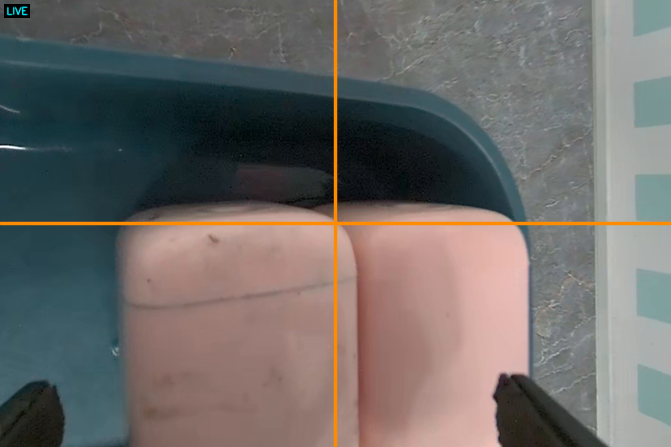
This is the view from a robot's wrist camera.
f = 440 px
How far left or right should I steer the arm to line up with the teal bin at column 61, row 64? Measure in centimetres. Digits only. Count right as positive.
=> -4.7
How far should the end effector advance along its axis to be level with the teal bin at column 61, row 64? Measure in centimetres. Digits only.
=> 3.1
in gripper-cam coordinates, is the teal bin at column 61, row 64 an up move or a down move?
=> up
